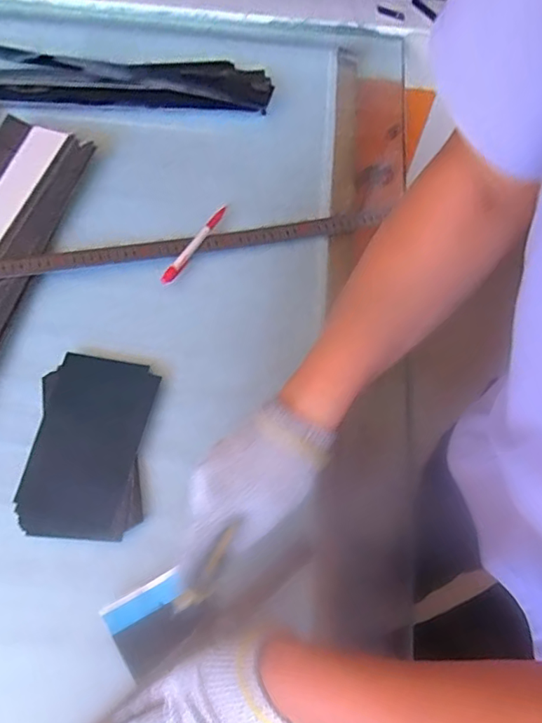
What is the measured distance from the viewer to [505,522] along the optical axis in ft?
1.333

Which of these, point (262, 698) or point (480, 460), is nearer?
point (262, 698)

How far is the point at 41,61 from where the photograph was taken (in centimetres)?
83.7

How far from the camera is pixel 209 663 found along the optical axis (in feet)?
1.014

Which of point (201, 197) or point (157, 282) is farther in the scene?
point (201, 197)

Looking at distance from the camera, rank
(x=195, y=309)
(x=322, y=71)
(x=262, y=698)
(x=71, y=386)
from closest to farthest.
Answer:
(x=262, y=698) → (x=71, y=386) → (x=195, y=309) → (x=322, y=71)

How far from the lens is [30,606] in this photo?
40.1 cm

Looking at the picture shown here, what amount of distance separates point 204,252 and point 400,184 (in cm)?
52.9

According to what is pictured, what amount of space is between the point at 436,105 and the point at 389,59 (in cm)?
11.6

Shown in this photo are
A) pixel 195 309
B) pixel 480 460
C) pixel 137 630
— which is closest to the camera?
pixel 137 630

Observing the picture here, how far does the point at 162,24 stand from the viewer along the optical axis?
36.30 inches

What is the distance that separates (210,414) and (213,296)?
0.518 ft

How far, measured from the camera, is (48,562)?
1.376 ft

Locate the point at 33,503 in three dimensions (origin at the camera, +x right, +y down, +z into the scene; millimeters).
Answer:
(-234, 143, 444)

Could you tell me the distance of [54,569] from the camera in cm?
41.6

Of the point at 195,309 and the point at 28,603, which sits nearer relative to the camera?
the point at 28,603

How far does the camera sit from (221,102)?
31.89 inches

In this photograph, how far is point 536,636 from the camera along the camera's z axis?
1.244 ft

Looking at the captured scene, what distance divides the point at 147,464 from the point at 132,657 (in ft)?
0.613

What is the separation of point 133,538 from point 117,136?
54.7 cm

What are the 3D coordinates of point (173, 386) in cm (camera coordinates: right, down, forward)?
(-10.9, 3.7, 53.9)

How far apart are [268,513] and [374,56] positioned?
83.2 centimetres

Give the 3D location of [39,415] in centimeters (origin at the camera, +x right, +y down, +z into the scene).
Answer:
(-25.1, 6.6, 51.5)
